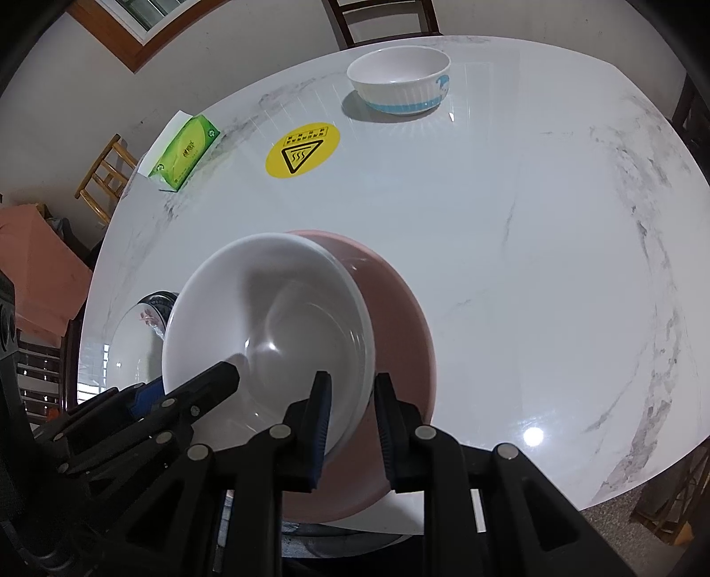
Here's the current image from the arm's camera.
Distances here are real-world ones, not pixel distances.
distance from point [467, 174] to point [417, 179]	0.045 m
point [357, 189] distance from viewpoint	0.235 m
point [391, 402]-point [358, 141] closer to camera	point [391, 402]
